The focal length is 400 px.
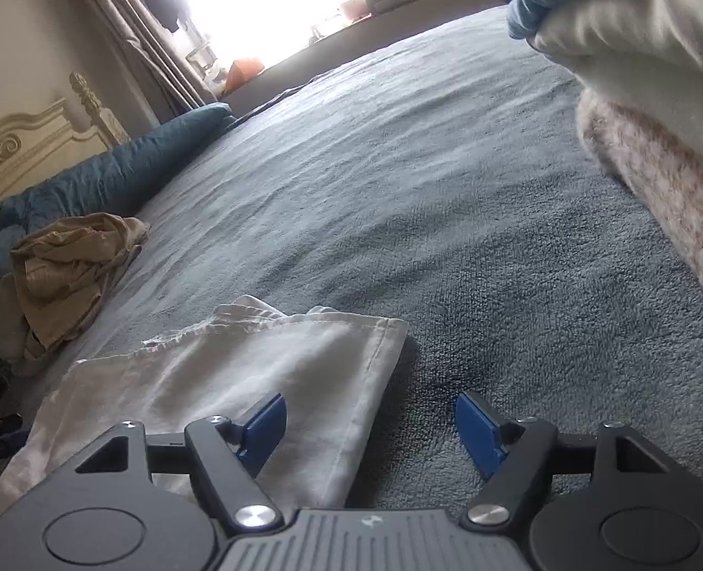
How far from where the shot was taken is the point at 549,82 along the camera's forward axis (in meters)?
0.342

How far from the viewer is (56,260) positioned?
0.630 m

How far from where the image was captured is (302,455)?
0.496 ft

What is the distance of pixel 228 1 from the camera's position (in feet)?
7.106

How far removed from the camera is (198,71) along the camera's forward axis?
81.64 inches

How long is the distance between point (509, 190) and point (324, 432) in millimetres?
183

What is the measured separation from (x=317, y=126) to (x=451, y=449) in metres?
0.615

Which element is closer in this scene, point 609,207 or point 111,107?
point 609,207

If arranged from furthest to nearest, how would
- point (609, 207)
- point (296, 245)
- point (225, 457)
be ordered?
point (296, 245), point (609, 207), point (225, 457)

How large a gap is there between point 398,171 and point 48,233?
2.405 ft

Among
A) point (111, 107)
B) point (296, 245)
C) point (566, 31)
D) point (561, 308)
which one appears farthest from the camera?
point (111, 107)

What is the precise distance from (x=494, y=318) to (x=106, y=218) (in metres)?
0.799

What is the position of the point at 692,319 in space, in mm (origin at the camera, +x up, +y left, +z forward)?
(-11, -131, 113)

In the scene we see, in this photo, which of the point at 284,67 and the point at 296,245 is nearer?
the point at 296,245

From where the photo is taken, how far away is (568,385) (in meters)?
0.127

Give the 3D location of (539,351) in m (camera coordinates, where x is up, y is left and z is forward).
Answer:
(-0.026, -0.074, 0.145)

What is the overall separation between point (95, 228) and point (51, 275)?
0.473ft

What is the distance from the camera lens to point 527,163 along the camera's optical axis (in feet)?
0.816

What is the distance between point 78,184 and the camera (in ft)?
3.372

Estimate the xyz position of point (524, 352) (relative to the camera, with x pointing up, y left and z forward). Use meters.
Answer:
(-0.026, -0.069, 0.148)

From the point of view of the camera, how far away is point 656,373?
0.109m

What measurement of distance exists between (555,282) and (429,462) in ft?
0.320

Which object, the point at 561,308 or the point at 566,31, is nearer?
the point at 566,31
